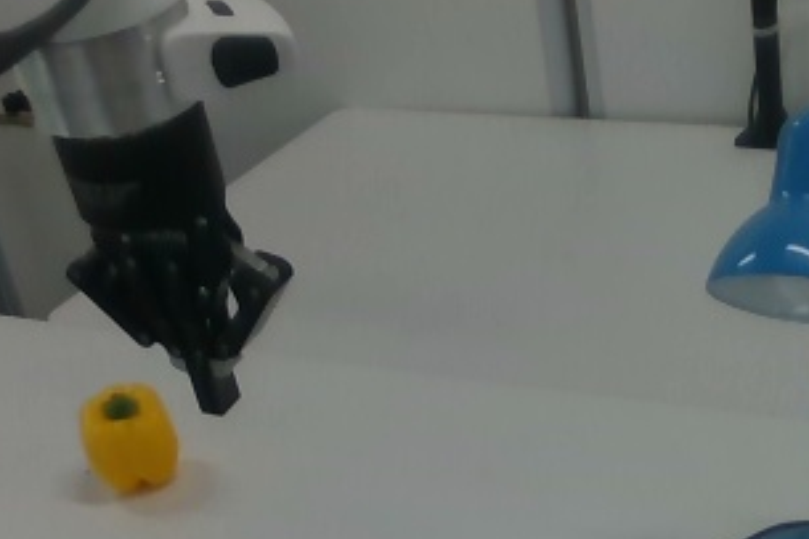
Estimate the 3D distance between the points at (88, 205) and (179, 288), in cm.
6.4
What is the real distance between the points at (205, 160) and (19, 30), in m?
0.146
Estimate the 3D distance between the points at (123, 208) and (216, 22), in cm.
10.1
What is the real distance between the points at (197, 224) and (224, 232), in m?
0.017
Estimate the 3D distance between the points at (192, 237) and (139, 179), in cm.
4.7
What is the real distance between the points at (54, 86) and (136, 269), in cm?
11.6
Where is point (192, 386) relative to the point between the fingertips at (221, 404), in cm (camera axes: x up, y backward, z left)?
1.0, 1.7, 1.2
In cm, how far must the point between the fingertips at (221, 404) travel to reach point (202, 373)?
3.1
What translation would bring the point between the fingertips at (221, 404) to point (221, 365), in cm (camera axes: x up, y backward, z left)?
2.1, 2.8, -0.6
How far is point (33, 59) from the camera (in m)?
0.740
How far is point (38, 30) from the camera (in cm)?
68.1
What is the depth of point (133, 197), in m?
0.784
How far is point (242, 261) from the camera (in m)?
0.824
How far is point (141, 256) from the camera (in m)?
0.835
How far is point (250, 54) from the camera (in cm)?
77.5
